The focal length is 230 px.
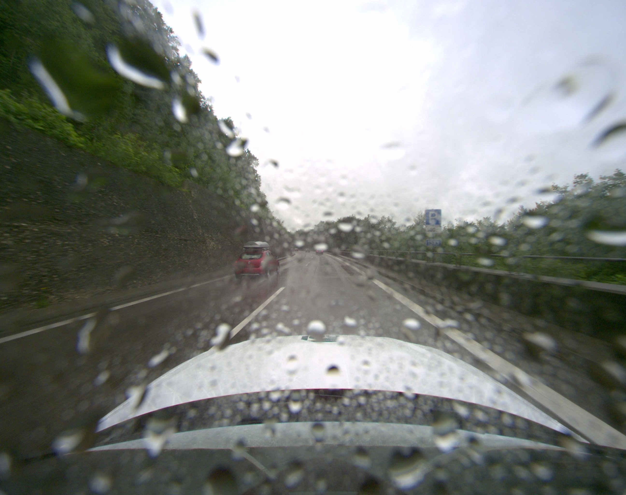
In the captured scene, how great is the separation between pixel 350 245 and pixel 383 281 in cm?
5861

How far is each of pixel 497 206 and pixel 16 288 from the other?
13.8 metres

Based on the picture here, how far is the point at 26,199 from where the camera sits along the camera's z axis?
6.29 meters

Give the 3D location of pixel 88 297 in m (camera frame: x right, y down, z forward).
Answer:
(-6.92, 1.54, 7.06)

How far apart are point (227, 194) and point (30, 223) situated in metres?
16.9

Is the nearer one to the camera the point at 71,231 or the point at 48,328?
the point at 48,328

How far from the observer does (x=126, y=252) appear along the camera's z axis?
8.93 m

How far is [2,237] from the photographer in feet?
18.4

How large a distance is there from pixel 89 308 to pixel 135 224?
4613 millimetres

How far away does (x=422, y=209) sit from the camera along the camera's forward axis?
8.22 m

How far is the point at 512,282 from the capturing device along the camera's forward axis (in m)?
4.76

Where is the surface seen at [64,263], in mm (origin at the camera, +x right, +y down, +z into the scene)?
(-7294, 483, 6757)

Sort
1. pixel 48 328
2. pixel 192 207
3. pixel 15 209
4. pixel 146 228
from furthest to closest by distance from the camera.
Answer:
1. pixel 192 207
2. pixel 146 228
3. pixel 15 209
4. pixel 48 328

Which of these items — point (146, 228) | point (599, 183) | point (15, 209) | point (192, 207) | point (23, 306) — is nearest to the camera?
point (23, 306)

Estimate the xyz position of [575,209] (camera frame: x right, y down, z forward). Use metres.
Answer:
(18.64, -2.64, 16.91)

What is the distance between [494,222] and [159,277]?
6055cm

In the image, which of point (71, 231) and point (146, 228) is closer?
point (71, 231)

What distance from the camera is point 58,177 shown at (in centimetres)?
739

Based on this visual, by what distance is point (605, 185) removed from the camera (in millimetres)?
16286

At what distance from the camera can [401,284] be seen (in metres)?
9.12

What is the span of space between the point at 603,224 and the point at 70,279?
31390mm

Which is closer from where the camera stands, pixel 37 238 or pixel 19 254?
pixel 19 254

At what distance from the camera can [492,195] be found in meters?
8.15
